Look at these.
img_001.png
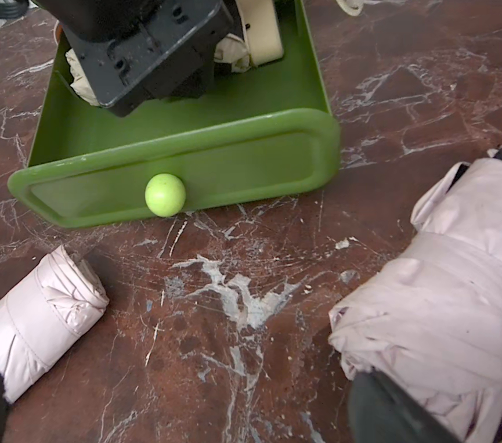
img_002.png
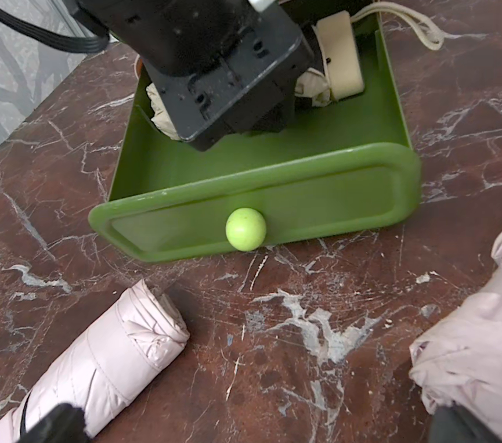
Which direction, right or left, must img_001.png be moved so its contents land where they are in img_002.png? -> Right
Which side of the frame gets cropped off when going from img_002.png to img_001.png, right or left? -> Left
